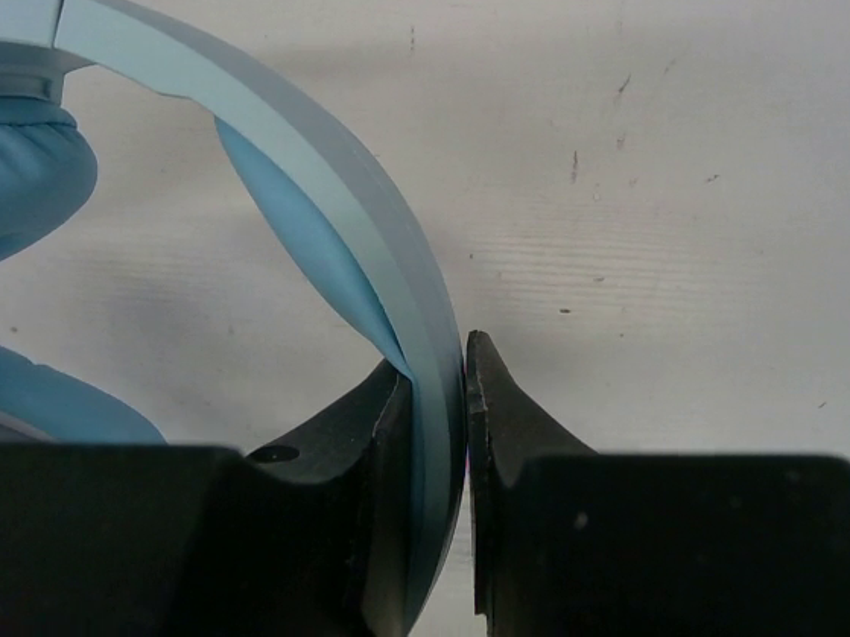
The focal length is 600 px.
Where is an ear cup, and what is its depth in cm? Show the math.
Location: (40, 164)
Edge pixels: (41, 101), (41, 237)
Apparent size = 237 − 101 = 136 px
Physical size ≈ 2.9 cm
Depth = focal length × physical size ÷ apparent size = 600 × 2.9 ÷ 136 = 12.8 cm
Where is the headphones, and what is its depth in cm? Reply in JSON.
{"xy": [327, 199], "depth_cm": 9.9}
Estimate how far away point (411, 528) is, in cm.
11.6
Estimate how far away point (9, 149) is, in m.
0.116
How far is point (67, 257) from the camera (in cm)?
31.2
